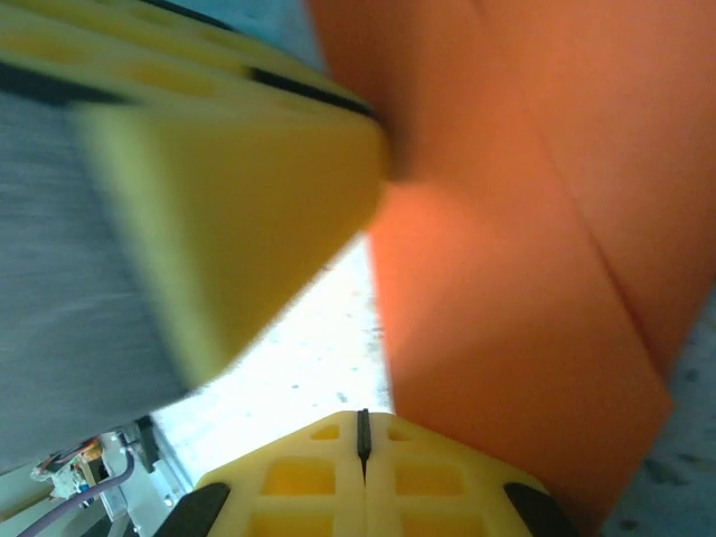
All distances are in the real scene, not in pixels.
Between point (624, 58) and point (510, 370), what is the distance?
0.045 meters

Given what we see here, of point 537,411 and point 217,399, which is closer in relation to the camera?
point 537,411

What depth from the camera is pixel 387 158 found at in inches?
2.94

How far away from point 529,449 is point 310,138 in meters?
0.059

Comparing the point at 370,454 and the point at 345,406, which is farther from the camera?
the point at 345,406

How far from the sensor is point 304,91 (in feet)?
0.227

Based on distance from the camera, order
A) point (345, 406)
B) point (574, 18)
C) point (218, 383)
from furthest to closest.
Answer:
point (218, 383) → point (345, 406) → point (574, 18)

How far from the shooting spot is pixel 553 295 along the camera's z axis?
0.061 metres

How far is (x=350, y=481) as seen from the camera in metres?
0.063

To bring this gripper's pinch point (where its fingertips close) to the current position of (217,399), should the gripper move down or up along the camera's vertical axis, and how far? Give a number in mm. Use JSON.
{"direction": "down", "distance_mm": 21}

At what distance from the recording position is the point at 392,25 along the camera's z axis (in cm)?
6.7

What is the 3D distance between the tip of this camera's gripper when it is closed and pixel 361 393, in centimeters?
1.4

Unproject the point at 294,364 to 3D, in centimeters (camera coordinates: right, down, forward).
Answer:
(-1.9, 2.6, 12.7)

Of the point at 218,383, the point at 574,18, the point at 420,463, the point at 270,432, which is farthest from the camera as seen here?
the point at 218,383

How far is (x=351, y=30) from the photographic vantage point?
0.240ft

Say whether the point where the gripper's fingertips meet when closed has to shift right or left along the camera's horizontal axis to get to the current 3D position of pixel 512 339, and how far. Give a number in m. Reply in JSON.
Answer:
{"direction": "right", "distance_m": 0.022}

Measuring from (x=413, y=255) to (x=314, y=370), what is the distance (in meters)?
0.055

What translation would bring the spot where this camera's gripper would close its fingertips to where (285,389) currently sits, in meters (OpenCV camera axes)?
(-0.024, 0.002, 0.044)

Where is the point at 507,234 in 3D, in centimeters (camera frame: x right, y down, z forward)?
(2.2, -0.6, 6.4)

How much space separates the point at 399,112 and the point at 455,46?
1.4cm

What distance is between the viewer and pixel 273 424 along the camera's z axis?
15.4cm

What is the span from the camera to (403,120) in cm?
7.2

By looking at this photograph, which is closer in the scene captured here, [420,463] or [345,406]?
[420,463]

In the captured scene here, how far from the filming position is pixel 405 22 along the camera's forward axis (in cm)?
6.5

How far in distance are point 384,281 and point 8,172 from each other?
6.3cm

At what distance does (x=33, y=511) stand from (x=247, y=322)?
394.2 cm

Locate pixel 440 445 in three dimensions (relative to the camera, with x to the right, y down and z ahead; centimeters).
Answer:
(1.4, 2.9, 7.4)
